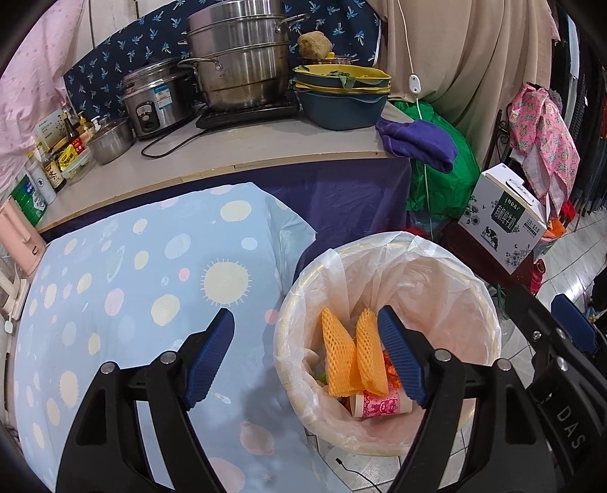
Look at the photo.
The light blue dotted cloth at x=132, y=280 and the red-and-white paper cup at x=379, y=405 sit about 402 mm from each other.
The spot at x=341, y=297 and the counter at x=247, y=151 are 333 mm apart.
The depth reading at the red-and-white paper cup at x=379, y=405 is 257 mm.
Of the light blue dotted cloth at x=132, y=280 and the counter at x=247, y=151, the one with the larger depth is the counter.
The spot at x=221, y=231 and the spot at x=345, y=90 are 357 mm apart.
